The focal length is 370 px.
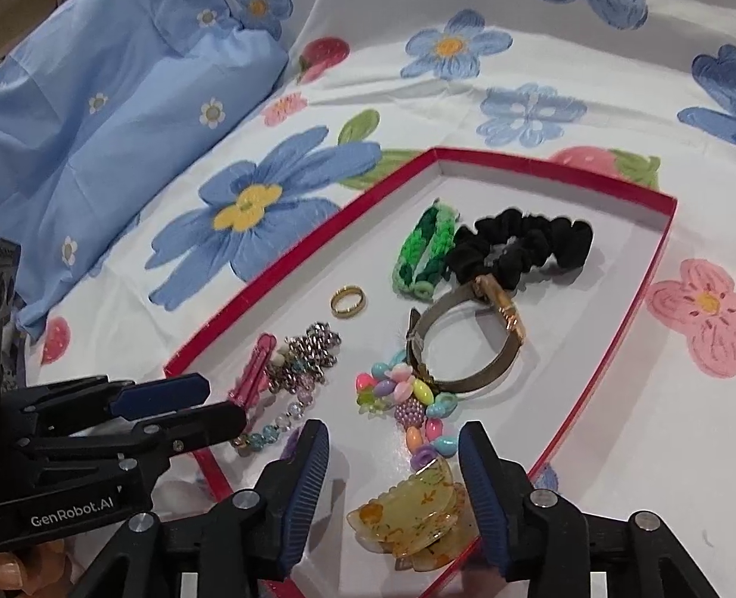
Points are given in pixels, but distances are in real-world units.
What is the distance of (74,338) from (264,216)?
27.5cm

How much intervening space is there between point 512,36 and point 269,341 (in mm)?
435

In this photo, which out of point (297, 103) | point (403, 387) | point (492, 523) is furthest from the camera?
point (297, 103)

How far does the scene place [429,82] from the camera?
14.86 inches

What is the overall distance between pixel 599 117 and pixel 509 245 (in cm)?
20.6

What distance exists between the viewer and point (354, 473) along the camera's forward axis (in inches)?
5.98

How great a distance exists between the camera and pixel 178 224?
0.411m

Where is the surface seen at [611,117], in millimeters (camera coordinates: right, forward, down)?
(220, 256, -176)

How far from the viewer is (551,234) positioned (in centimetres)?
18.3

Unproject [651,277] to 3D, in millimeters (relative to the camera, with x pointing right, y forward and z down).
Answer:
(146, 149, -15)

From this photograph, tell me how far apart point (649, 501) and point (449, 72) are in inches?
17.62

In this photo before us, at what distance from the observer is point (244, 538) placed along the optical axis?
0.207 feet

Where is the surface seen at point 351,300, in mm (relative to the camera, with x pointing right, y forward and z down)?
(-10, 235, 1)

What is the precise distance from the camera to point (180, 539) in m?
0.062

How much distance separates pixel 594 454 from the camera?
0.118 metres

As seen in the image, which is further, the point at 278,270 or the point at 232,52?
the point at 232,52

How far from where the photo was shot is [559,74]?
307mm

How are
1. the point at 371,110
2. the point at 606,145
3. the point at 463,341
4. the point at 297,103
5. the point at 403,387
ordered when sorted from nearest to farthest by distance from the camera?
the point at 403,387 → the point at 463,341 → the point at 606,145 → the point at 371,110 → the point at 297,103

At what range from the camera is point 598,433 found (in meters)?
0.123

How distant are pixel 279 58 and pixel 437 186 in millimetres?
485

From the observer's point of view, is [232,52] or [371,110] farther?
[232,52]

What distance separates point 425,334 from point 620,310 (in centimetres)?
10.7

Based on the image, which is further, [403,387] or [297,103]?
[297,103]
